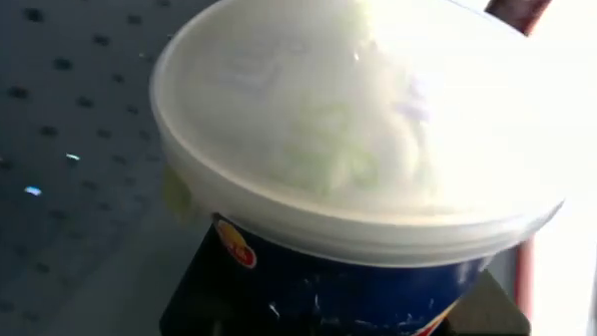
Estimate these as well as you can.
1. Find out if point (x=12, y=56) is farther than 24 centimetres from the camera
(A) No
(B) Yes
(A)
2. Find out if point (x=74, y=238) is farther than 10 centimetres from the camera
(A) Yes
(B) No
(A)
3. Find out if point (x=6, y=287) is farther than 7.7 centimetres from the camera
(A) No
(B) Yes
(B)
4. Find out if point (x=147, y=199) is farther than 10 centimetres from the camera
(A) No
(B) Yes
(B)
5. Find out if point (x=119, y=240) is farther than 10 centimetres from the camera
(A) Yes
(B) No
(A)
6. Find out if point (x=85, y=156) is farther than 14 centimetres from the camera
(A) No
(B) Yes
(B)
